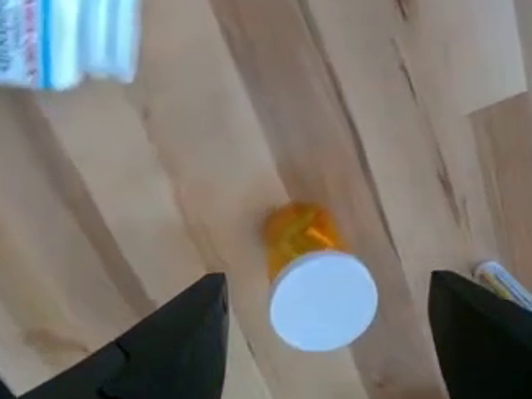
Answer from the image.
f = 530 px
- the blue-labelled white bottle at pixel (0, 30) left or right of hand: Left
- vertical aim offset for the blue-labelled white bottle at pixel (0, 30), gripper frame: Up 0.048 m
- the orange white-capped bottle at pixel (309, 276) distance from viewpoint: 0.209 m
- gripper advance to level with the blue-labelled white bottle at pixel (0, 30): 0.098 m
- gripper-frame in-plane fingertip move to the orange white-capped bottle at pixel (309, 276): Left 0.001 m / down 0.044 m
